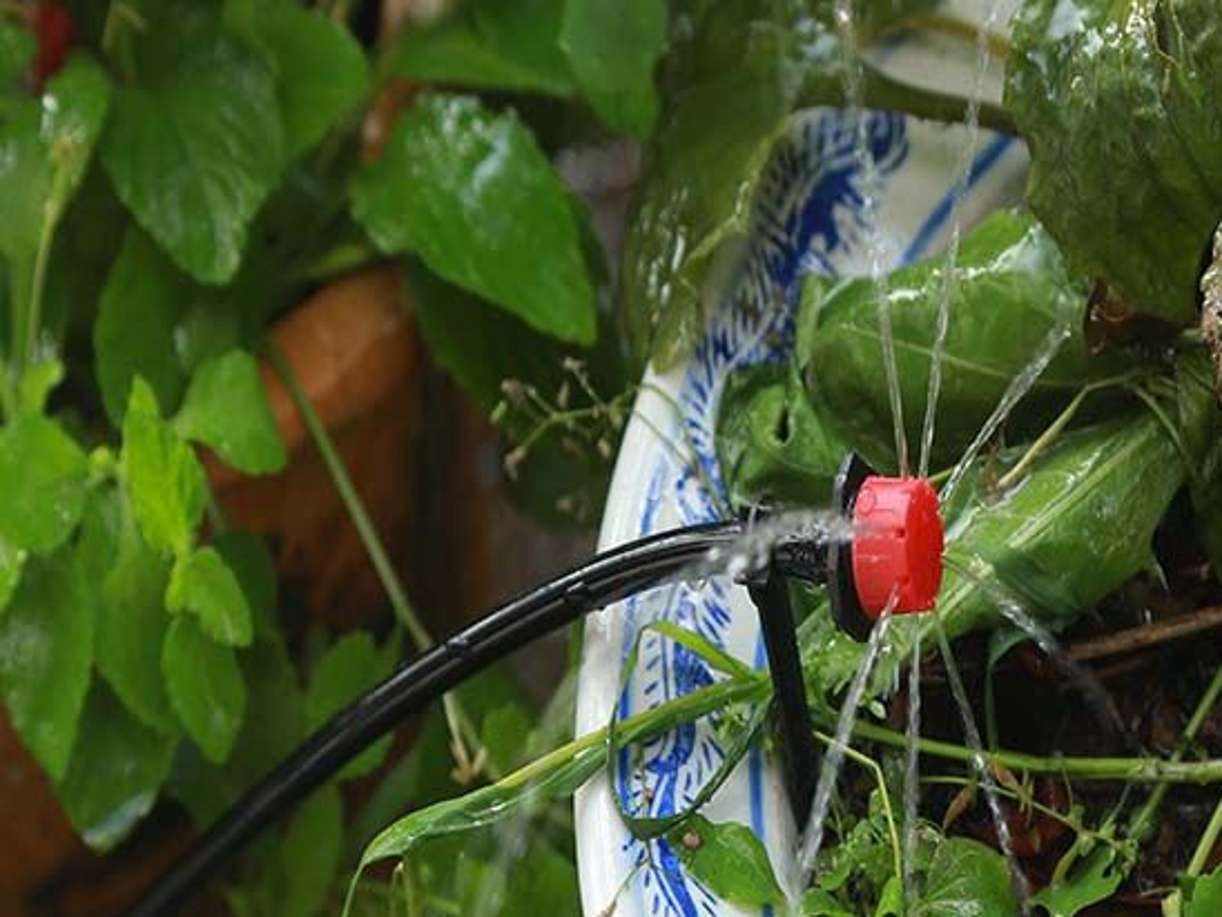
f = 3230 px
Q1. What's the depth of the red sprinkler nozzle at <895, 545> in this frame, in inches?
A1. Close to 15.1 in.

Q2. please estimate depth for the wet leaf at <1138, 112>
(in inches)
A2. The depth is 15.7 in.

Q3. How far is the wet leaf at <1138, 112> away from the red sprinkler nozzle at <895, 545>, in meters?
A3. Roughly 0.064 m in a straight line.

